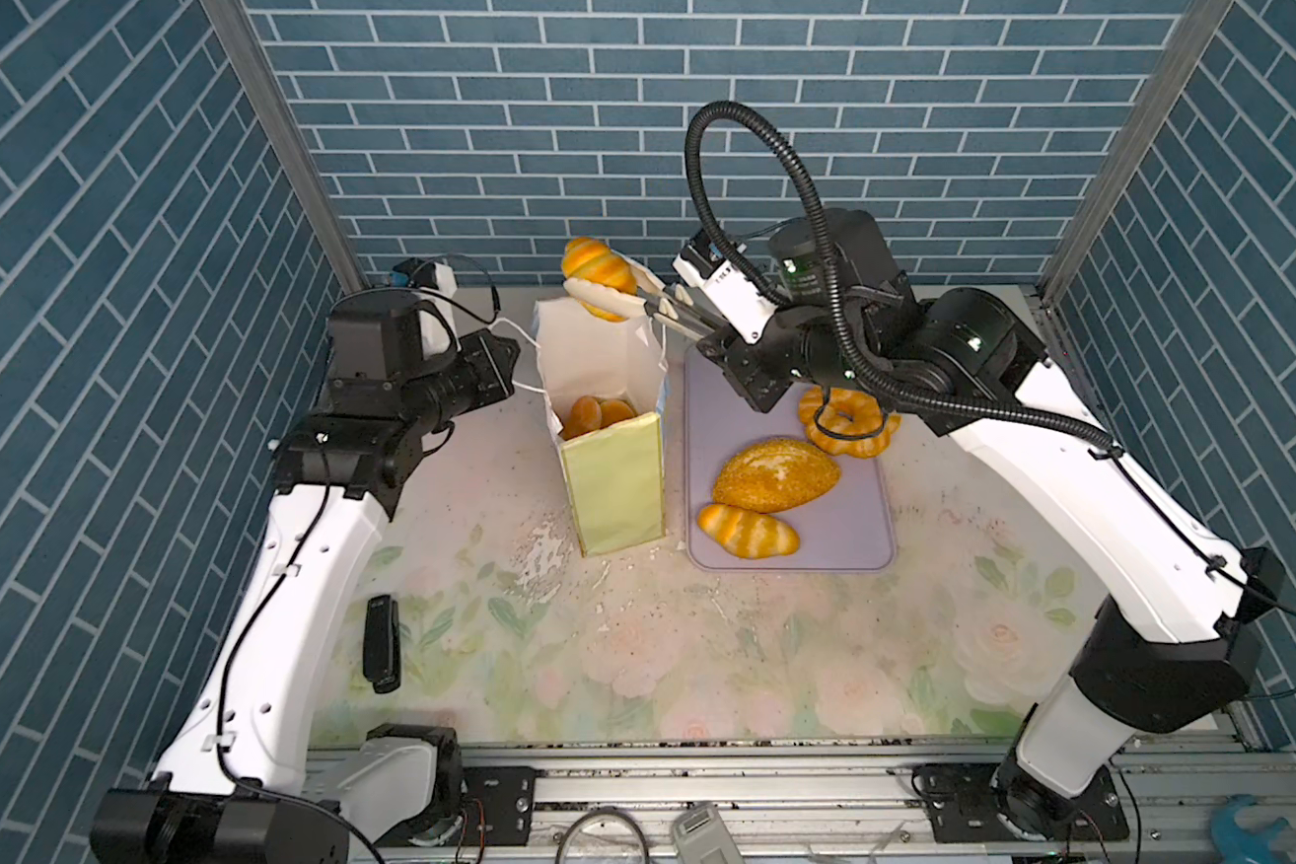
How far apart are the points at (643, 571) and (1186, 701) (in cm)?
60.6
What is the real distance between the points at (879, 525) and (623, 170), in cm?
63.1
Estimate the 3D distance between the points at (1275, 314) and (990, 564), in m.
0.431
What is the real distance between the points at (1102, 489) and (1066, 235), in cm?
91.0
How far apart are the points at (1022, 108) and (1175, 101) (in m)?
0.190
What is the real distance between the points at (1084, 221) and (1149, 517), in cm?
87.5
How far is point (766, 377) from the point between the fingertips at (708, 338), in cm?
10.2
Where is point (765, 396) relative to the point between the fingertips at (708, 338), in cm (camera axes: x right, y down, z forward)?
4.3, 4.8, -8.5
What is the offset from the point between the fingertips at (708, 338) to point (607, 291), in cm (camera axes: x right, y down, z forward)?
-9.6, -4.6, 2.4
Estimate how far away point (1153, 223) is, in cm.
102.6
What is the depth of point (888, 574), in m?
0.921
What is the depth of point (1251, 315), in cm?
84.9
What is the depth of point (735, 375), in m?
0.566
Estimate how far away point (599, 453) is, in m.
0.745
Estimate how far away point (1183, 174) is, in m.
0.967
